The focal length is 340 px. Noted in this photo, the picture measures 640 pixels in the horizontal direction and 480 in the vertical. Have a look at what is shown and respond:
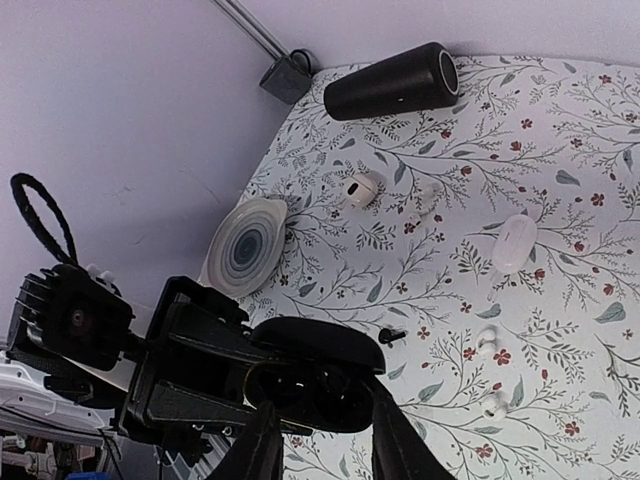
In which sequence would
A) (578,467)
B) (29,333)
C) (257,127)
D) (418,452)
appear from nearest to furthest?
(418,452) → (29,333) → (578,467) → (257,127)

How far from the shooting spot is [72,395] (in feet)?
0.745

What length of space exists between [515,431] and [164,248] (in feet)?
2.256

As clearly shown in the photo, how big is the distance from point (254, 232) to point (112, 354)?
1.549 feet

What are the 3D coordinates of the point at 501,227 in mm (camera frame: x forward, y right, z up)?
(347, 202, 12)

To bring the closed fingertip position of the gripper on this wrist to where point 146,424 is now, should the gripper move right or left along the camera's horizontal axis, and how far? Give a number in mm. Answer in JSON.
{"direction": "left", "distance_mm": 90}

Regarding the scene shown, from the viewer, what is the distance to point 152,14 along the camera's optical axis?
0.515 meters

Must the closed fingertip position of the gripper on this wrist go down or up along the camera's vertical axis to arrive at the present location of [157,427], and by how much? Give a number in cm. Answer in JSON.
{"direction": "down", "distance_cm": 4.6}

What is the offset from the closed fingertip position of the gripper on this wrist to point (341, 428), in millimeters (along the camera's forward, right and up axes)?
(19, 6, -18)

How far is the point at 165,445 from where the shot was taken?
15.2 centimetres

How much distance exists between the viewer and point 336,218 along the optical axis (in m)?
0.506

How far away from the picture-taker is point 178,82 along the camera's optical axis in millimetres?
602

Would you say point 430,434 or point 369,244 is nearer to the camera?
point 430,434

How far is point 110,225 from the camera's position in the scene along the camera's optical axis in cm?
58.4

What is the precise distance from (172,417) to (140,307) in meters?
0.067

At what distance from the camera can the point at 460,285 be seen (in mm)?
352

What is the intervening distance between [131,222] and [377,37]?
0.595m

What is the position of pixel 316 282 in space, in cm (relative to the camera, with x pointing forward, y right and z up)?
(47.9, -0.7, -6.3)

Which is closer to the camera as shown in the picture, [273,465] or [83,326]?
[273,465]

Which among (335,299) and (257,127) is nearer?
(335,299)

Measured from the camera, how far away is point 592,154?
0.303 meters

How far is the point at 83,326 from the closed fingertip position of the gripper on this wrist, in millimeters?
104

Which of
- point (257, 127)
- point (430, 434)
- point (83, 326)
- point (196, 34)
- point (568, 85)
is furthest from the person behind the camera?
point (257, 127)

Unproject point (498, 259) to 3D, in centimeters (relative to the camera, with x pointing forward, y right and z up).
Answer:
(31.9, 18.2, -2.2)

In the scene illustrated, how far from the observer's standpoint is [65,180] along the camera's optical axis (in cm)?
50.0

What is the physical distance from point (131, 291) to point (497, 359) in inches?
26.50

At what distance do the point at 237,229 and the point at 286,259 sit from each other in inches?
5.86
